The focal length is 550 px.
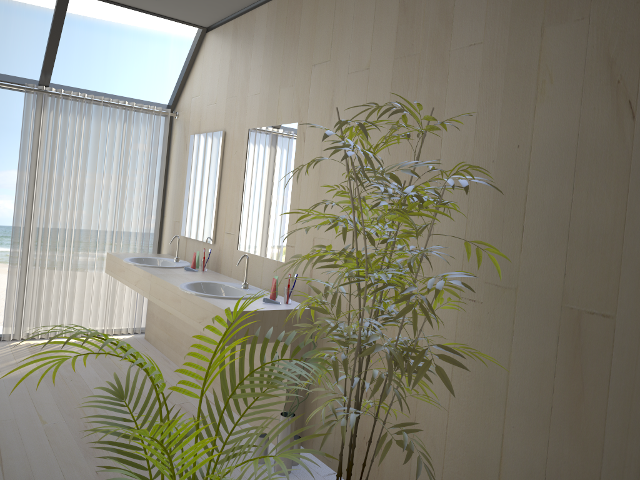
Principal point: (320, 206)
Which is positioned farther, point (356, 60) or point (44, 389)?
point (44, 389)

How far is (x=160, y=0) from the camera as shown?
13.5 ft

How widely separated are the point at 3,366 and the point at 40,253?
39.5 inches

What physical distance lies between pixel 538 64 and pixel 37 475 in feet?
9.11

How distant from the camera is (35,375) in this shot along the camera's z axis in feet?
12.5

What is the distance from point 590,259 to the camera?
1.83m

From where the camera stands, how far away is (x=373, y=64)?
2.84 meters

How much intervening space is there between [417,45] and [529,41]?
2.01 ft

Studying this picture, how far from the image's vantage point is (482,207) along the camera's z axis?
221 cm

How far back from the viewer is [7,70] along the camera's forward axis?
43.5ft

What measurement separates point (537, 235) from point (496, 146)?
39 centimetres

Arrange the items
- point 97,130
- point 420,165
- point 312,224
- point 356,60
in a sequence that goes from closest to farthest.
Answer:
point 420,165 → point 356,60 → point 312,224 → point 97,130

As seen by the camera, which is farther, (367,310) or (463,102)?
(463,102)

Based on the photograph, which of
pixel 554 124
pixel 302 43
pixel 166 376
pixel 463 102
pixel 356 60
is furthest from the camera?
pixel 166 376

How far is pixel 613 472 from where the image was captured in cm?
172

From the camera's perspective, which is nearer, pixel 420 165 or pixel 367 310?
pixel 420 165

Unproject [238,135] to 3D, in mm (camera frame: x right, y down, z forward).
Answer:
(-597, -524, 4052)

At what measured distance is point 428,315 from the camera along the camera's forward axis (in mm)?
1599

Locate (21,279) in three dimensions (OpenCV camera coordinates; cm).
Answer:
(-243, 59, 450)

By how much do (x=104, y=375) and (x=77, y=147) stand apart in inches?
76.0

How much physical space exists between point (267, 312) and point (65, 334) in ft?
8.75

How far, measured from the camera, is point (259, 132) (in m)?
3.80

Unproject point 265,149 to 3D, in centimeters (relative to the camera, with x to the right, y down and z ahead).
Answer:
(-36, -39, 371)
